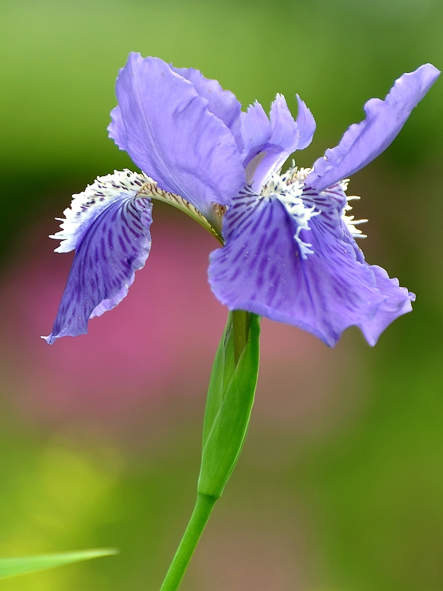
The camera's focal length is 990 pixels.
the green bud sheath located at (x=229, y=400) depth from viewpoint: 10.1 inches
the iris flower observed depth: 10.2 inches
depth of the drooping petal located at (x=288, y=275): 9.6 inches
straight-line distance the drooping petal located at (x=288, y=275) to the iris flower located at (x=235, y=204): 1.1 inches
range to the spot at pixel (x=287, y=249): 9.9 inches
